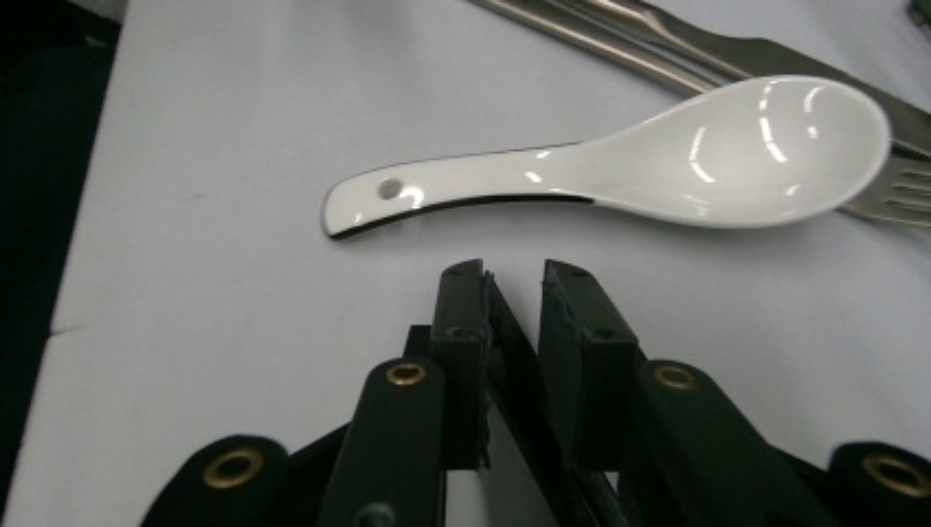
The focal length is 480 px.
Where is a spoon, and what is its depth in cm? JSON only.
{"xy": [767, 148], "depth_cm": 11.4}
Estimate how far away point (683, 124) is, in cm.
12.1
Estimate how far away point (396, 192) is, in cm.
11.5
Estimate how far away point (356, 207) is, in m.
0.12
